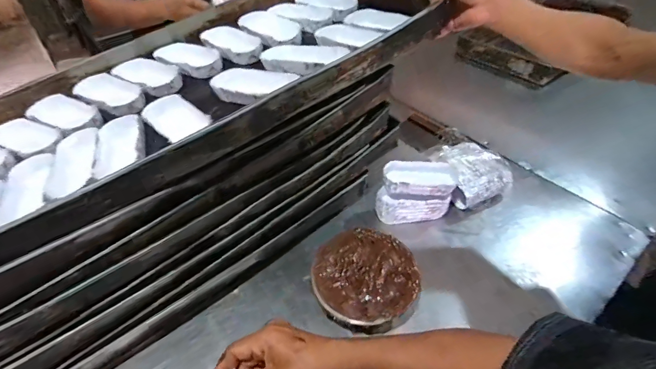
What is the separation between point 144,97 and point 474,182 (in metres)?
0.643

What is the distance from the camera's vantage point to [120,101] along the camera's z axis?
1.984 feet

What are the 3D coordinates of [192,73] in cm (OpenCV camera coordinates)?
(-22.9, -18.8, 61.5)

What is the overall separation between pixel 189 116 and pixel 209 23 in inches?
11.80

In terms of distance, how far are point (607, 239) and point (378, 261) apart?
47.8 centimetres

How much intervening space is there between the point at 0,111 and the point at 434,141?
2.842 ft

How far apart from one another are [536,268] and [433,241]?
0.628ft

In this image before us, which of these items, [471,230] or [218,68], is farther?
[471,230]

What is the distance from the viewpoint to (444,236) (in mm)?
741

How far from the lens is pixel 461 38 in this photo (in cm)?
113.8

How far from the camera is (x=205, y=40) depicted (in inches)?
26.70

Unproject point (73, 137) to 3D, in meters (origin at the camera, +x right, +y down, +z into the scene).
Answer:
(-0.372, -0.069, 0.531)

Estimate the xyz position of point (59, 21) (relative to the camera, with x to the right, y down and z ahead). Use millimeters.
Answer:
(-1438, -874, 1948)

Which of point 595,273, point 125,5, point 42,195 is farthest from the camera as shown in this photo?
point 125,5

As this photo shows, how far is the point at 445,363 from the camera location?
1.194 feet

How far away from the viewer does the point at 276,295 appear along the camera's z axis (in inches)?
26.08

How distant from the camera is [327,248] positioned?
63.8 centimetres

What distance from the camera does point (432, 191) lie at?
71.5 centimetres

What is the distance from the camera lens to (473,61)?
1.163 m

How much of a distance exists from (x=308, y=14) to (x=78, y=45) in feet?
6.147

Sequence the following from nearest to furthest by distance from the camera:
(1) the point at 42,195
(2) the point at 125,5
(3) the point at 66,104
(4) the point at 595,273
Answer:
1. (1) the point at 42,195
2. (3) the point at 66,104
3. (4) the point at 595,273
4. (2) the point at 125,5

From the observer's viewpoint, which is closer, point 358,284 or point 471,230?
point 358,284

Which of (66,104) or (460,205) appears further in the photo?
(460,205)
